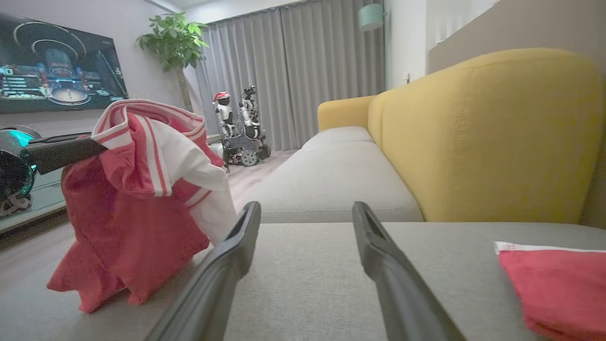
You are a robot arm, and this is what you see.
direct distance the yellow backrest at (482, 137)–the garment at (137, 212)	60 cm.
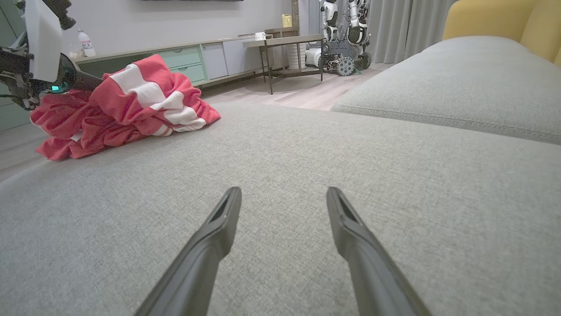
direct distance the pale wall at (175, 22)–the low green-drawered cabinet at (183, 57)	50 cm.
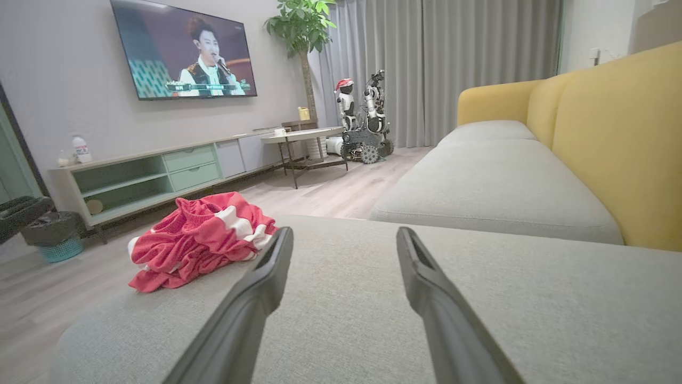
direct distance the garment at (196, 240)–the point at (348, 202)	145 cm.
